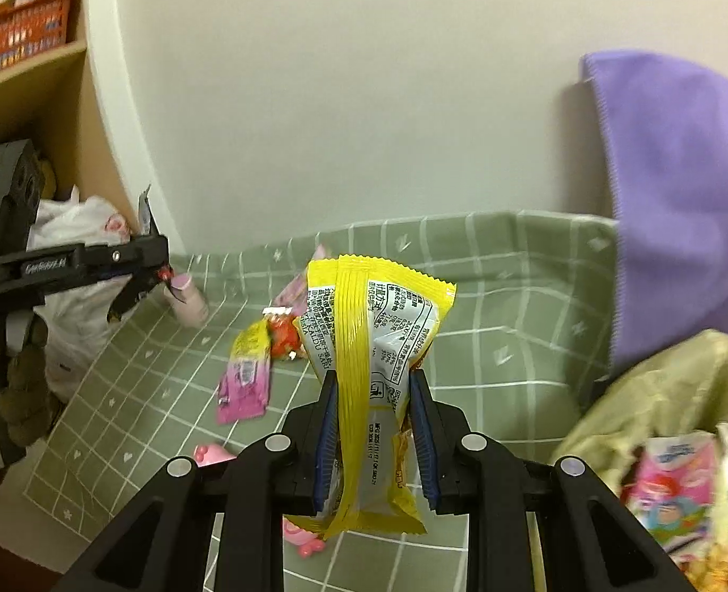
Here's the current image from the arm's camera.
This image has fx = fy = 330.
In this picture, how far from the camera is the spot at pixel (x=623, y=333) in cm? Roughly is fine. 20 centimetres
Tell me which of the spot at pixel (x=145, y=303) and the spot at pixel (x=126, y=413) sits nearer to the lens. the spot at pixel (x=126, y=413)
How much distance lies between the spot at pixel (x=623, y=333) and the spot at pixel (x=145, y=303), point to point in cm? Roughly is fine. 58 centimetres
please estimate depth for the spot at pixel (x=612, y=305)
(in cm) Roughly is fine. 23 centimetres
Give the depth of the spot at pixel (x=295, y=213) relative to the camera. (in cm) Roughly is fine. 40 centimetres
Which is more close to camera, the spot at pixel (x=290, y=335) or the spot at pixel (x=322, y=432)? the spot at pixel (x=322, y=432)
